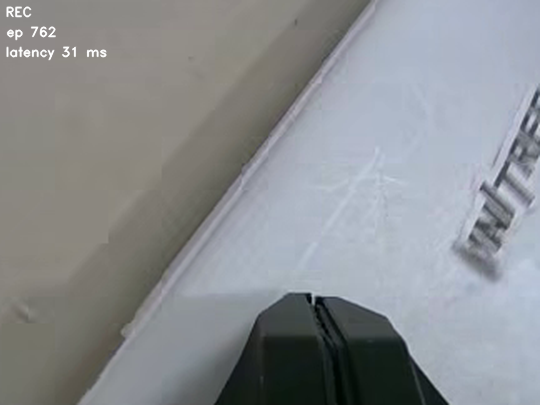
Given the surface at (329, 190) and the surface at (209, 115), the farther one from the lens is the surface at (209, 115).
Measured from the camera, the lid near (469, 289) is 11.0 centimeters away.
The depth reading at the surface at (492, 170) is 12.4 centimeters.
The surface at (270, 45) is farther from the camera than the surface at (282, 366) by 9.0 centimeters.
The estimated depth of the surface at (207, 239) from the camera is 10.4 centimeters.
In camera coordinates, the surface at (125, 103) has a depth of 14.0 centimeters.
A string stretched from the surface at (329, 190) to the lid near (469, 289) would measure 2.9 centimeters.
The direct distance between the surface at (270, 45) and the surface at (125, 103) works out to 3.9 centimeters.
